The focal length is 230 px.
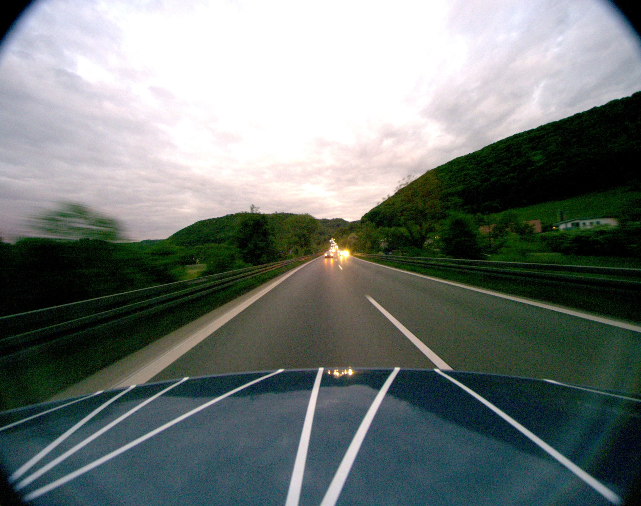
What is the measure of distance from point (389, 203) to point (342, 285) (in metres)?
22.3

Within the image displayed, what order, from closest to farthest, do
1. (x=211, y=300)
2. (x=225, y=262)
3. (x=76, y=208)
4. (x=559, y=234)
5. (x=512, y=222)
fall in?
(x=211, y=300)
(x=76, y=208)
(x=225, y=262)
(x=559, y=234)
(x=512, y=222)

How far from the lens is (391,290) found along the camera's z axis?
926 cm

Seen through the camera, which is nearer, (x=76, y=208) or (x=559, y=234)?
(x=76, y=208)

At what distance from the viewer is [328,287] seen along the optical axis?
1048 cm

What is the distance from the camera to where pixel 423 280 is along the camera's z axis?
12.0m

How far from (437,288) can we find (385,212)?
89.1 feet

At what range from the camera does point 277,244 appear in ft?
129

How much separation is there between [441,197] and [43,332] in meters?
35.3

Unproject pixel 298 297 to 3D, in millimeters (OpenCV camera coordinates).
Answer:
(-873, 1582, 8459)

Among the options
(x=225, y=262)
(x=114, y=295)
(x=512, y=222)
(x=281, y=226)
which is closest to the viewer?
(x=114, y=295)

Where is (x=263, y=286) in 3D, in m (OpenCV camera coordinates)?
(-3.00, 1.60, 11.59)

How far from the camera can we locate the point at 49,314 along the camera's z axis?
9.62m

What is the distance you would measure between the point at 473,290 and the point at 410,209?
25.6 meters

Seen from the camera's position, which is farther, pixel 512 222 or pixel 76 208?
pixel 512 222

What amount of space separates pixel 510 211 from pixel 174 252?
298 feet

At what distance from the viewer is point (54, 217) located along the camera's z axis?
30.6ft

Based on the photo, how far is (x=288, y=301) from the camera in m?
7.81

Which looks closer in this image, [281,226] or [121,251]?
[121,251]

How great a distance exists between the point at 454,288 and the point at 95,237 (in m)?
15.2

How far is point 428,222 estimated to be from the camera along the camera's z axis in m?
36.4

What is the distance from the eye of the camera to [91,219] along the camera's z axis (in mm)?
10200

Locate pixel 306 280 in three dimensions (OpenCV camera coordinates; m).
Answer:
(-0.93, 1.48, 13.21)
